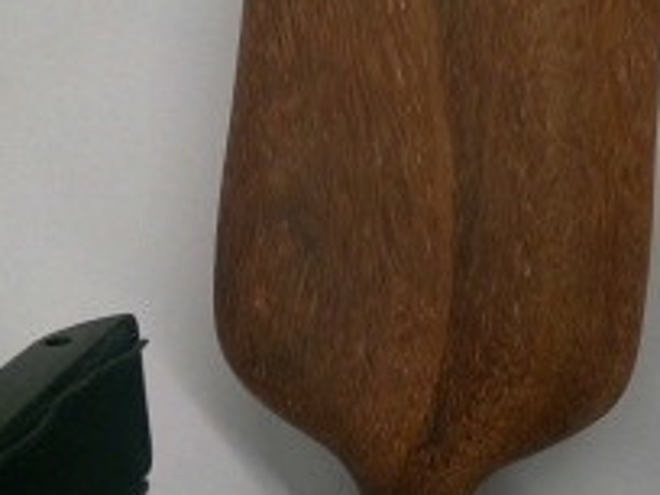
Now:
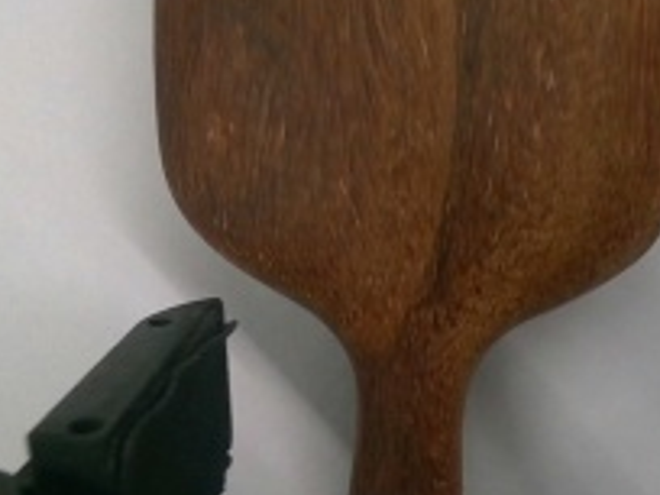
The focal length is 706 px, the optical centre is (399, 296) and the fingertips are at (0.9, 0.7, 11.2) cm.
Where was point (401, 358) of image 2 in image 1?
[402, 492]
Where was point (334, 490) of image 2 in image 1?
out of view
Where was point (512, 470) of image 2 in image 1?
out of view
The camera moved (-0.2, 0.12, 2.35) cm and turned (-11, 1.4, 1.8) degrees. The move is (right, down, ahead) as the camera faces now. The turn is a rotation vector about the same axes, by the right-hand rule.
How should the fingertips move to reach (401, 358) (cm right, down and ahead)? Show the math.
In image 1: (402, 492)
Lens distortion: small
Without the rotation = (402, 492) rotated by (11, -1.4, -1.8) degrees = (389, 352)
Parallax in x = 389 − 401 = -12 px
Pixels from centre = 389 − 399 = -10 px
Depth = (focal length × move right − pixels from centre × move ahead) ÷ parallax = (706 × (-0.2) − (-10) × 2.35) ÷ (-12) = (-141.2 − (-23.5)) ÷ (-12) = -117.7 ÷ (-12) = 9.8 cm
Right of the camera = (x − centre x) × depth ÷ focal length = (401 − 399) × 9.8 ÷ 706 = 0.0 cm
Down from the camera = (y − centre y) × depth ÷ focal length = (358 − 296) × 9.8 ÷ 706 = 0.9 cm
From the fingertips = (right, down, depth) − fingertips = (0.0, 0.9, 9.8) − (0.9, 0.7, 11.2) = (-0.9, 0.2, -1.4) cm
Between the fingers? yes
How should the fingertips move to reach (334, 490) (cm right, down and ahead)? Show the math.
In image 1: out of view, so can't triangulate
Depth by eye ≈ 13.4 cm
Right of the camera = (x − centre x) × depth ÷ focal length = (334 − 399) × 13.4 ÷ 706 = -1.2 cm
Down from the camera = (y − centre y) × depth ÷ focal length = (490 − 296) × 13.4 ÷ 706 = 3.7 cm
From the fingertips = (right, down, depth) − fingertips = (-1.2, 3.7, 13.4) − (0.9, 0.7, 11.2) = (-2.1, 3.0, 2.2) cm
Between the fingers? no
